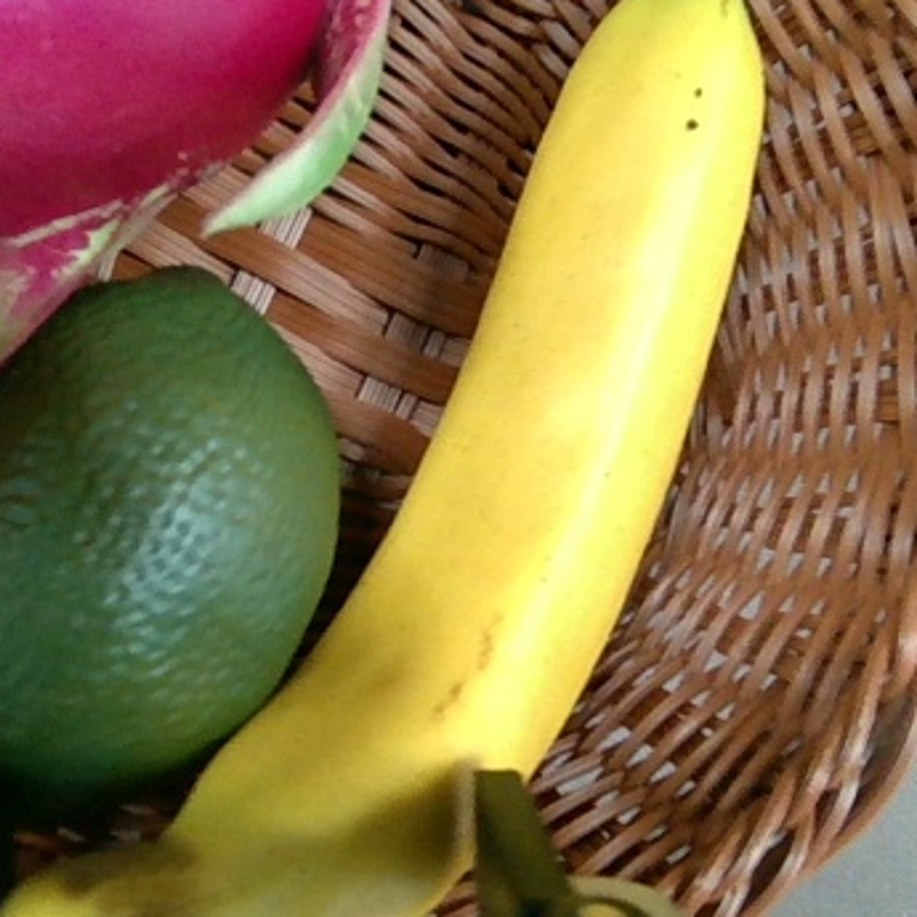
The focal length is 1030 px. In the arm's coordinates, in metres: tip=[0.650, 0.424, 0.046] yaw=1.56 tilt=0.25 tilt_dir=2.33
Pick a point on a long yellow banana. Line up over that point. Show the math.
Long yellow banana: pixel (317, 841)
Where the gripper would land: (241, 809)
Gap right in the image ≈ 0.007 m
Gap up in the image ≈ 0.002 m
Image right, in the arm's axes = (cos(yaw), sin(yaw)) = (cos(1.56), sin(1.56)) = (0.011, 1.000)
Image up, in the arm's axes = (-sin(yaw), cos(yaw)) = (-1.000, 0.011)
Move = gap right × image right + gap up × image up = 0.007 × (0.011, 1.000) + 0.002 × (-1.000, 0.011) = (-0.002, 0.007) m
Target = tip + move = (0.650, 0.424) + (-0.002, 0.007) = (0.648, 0.431) m
Distance to move = √((-0.002)² + 0.007²) = 0.007 m
Lined up before the move (within 0.02 m)? 0.007 < 0.02, so yes
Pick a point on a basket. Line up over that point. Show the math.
Basket: pixel (819, 583)
Where the gripper would land: (241, 809)
Gap right in the image ≈ 0.100 m
Gap up in the image ≈ 0.033 m
Image right, in the arm's axes = (cos(yaw), sin(yaw)) = (cos(1.56), sin(1.56)) = (0.011, 1.000)
Image up, in the arm's axes = (-sin(yaw), cos(yaw)) = (-1.000, 0.011)
Move = gap right × image right + gap up × image up = 0.100 × (0.011, 1.000) + 0.033 × (-1.000, 0.011) = (-0.032, 0.100) m
Target = tip + move = (0.650, 0.424) + (-0.032, 0.100) = (0.618, 0.524) m
Distance to move = √((-0.032)² + 0.100²) = 0.105 m
Lined up before the move (within 0.02 m)? 0.105 ≥ 0.02, so no
